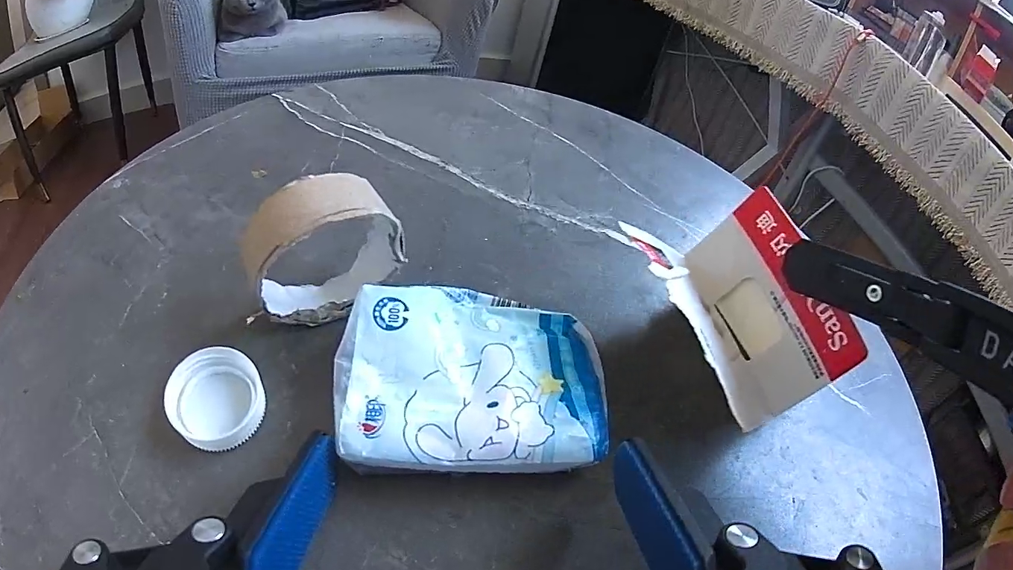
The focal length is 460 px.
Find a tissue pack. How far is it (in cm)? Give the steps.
Pixel: (469, 379)
Endpoints: (333, 378), (604, 380)
Size in the image = sqrt((604 - 333)^2 + (380 - 378)^2) = 271 px
Real size ≈ 7.7 cm
Depth = focal length * real size / size in the image = 460 * 7.7 / 271 = 13.1 cm
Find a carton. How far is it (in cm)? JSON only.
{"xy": [767, 312], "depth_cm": 14.1}
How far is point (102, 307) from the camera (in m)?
0.134
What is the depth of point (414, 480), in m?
0.122
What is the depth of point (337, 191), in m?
0.121
